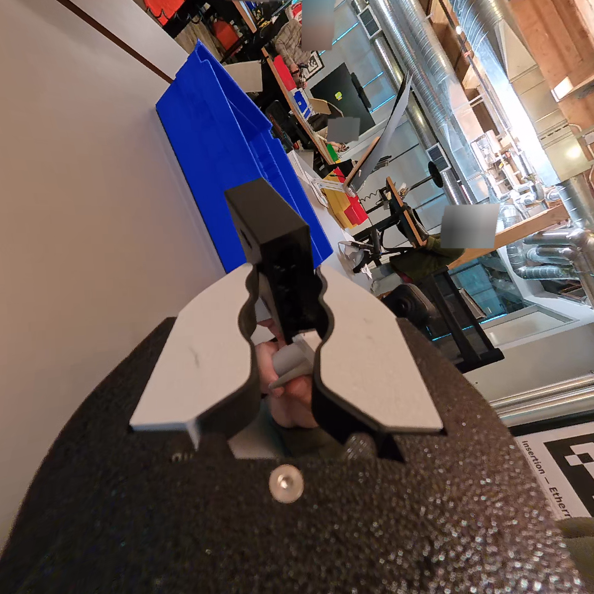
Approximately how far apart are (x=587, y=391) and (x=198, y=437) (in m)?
4.327

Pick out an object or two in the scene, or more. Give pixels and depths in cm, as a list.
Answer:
- empty blue bin (214, 145): 34.1 cm
- table (62, 210): 20.0 cm
- switch (265, 224): 12.5 cm
- printed marker sheet (587, 481): 53.6 cm

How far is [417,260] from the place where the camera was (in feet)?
10.032

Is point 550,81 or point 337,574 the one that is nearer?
point 337,574

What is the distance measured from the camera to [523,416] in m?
3.258

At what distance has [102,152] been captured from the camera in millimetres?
259

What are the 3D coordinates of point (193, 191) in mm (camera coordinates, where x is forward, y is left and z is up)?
(365, 138, 142)

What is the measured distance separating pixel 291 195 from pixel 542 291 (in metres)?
5.938

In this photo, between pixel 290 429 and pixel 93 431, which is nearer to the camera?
pixel 93 431

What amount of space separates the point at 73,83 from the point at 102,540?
38.4 cm

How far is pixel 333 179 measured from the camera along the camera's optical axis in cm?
159.1

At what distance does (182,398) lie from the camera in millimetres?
67

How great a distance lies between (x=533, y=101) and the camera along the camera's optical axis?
285.7cm

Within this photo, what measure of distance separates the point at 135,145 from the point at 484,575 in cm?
39.9

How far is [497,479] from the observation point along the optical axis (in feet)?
0.182

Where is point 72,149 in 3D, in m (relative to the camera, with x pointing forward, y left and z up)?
(0.230, 0.192, 0.126)

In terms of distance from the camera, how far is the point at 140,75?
38.4cm

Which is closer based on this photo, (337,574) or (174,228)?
(337,574)
